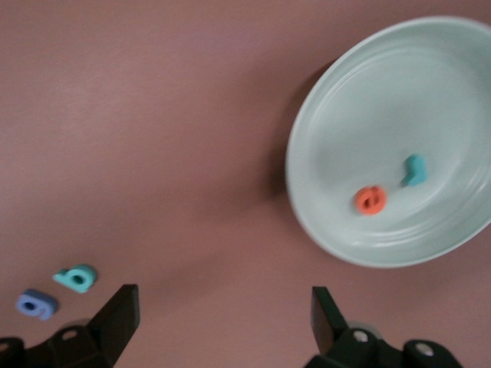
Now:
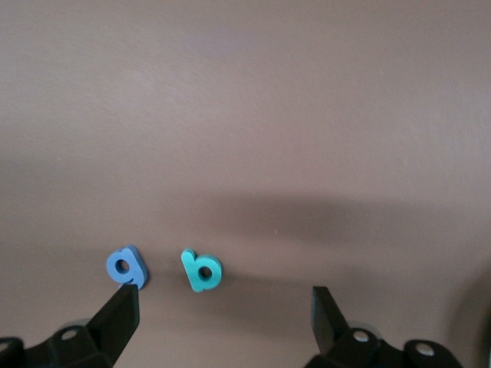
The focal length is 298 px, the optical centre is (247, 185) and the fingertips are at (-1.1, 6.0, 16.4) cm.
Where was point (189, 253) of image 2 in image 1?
[58, 274]
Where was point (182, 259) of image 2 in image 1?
[57, 280]
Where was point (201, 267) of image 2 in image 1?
[72, 277]
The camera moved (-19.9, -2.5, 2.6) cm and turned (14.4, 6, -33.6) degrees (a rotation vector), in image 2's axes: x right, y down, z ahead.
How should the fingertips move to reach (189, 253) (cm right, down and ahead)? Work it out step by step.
Same point in image 1: (58, 274)
Lens distortion: small
Without the rotation = (58, 274) rotated by (-14.4, -6, 33.6) degrees = (-46, 216)
Disparity in x = -46 - 189 = -235 px
Pixels from centre = -46 - 247 = -293 px
Depth = (focal length × move right - pixels from centre × move ahead) / disparity = (298 × (-19.9) - (-293) × 2.6) / (-235) = (-5930.2 - (-761.8)) / (-235) = -5168.4 / (-235) = 22.0 cm
Right of the camera = (x - centre x) × depth / focal length = (189 - 247) × 22.0 / 298 = -4.3 cm
Down from the camera = (y - centre y) × depth / focal length = (253 - 185) × 22.0 / 298 = 5.0 cm
From the fingertips = (right, down, depth) - fingertips = (-4.3, 5.0, 22.0) - (-1.1, 6.0, 16.4) = (-3.2, -1.0, 5.6) cm
Would closing now pinch that exact spot? no
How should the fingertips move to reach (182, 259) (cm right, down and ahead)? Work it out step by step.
Same point in image 1: (57, 280)
Lens distortion: small
Without the rotation = (57, 280) rotated by (-14.4, -6, 33.6) degrees = (-52, 221)
Disparity in x = -52 - 182 = -234 px
Pixels from centre = -52 - 247 = -299 px
Depth = (focal length × move right - pixels from centre × move ahead) / disparity = (298 × (-19.9) - (-299) × 2.6) / (-234) = (-5930.2 - (-777.4)) / (-234) = -5152.8 / (-234) = 22.0 cm
Right of the camera = (x - centre x) × depth / focal length = (182 - 247) × 22.0 / 298 = -4.8 cm
Down from the camera = (y - centre y) × depth / focal length = (259 - 185) × 22.0 / 298 = 5.5 cm
From the fingertips = (right, down, depth) - fingertips = (-4.8, 5.5, 22.0) - (-1.1, 6.0, 16.4) = (-3.7, -0.5, 5.6) cm
Would closing now pinch that exact spot? no
